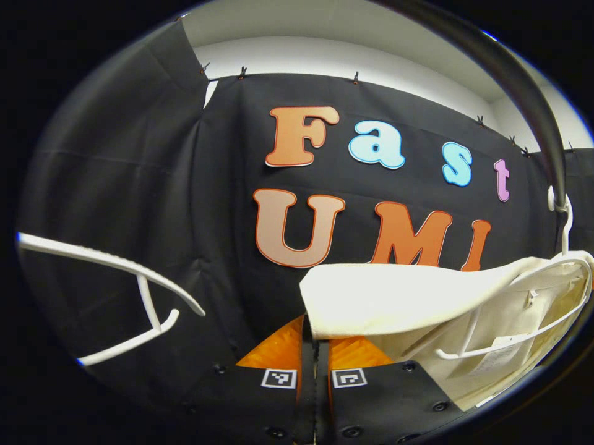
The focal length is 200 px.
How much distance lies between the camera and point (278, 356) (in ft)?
0.264

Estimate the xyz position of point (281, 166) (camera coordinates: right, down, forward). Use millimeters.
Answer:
(-60, -240, 720)

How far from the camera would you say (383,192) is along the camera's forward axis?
68.7cm

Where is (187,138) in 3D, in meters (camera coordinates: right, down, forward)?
(-0.474, -0.401, 0.675)

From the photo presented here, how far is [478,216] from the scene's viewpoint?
643mm

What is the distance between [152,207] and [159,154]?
0.220m

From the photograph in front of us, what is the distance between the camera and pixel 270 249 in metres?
0.757

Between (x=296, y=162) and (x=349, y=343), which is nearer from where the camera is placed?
(x=349, y=343)

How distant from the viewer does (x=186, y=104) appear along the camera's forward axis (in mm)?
615

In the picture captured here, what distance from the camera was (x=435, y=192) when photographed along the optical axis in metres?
0.670

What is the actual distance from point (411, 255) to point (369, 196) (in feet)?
1.040

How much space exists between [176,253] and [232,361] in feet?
2.438

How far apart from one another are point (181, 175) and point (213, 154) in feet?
0.568

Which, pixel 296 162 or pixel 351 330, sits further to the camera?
pixel 296 162

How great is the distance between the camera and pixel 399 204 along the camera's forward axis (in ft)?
2.213

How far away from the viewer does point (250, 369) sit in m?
0.062

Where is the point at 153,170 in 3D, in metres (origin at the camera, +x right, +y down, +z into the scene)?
(-0.510, -0.205, 0.536)

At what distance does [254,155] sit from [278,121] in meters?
0.197

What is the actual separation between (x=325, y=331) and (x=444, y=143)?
1.013m

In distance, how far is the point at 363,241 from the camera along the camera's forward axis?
697 mm

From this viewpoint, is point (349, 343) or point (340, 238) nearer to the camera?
point (349, 343)
